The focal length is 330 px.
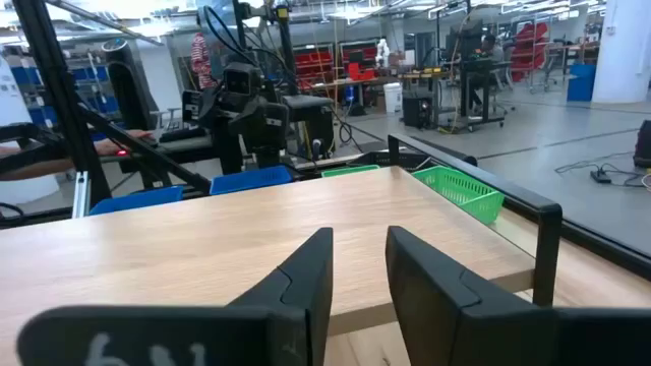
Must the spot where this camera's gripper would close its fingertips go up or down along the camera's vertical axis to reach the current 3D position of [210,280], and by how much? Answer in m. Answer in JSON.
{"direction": "down", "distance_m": 0.045}

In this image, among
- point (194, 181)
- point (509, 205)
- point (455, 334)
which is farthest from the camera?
point (194, 181)

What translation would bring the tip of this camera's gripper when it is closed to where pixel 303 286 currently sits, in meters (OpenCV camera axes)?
(-0.015, 0.002, -0.041)

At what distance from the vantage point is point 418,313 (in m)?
0.078

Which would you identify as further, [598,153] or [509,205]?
[598,153]

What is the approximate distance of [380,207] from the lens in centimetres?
28.9

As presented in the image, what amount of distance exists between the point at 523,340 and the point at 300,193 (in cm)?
30.9

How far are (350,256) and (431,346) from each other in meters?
0.155

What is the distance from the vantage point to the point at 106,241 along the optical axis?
29.0 cm

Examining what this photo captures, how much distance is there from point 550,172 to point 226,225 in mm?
3525

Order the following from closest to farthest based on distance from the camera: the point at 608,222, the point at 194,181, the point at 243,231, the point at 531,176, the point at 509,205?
the point at 243,231 < the point at 509,205 < the point at 194,181 < the point at 608,222 < the point at 531,176

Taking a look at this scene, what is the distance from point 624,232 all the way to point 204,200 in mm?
2650

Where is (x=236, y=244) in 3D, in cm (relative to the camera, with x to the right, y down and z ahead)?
(-7.1, 4.7, 26.0)

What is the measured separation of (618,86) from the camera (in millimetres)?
4804

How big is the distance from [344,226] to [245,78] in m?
0.425

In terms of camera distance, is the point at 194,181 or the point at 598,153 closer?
the point at 194,181

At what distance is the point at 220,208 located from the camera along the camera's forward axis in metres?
0.332

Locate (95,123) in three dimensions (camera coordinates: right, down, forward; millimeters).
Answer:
(-574, -151, 817)

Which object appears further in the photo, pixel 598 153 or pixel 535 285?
pixel 598 153

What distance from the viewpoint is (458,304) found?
0.198 ft

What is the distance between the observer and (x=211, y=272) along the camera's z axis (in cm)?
22.8

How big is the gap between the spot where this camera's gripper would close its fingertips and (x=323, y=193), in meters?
0.227

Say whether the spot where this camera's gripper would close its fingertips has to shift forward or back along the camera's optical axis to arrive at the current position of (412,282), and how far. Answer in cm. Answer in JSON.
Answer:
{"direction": "back", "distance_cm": 2.8}

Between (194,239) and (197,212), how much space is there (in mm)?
56

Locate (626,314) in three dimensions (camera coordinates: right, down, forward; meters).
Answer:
(0.032, 0.014, 0.035)

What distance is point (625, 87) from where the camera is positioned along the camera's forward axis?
15.625 feet

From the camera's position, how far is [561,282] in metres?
0.370
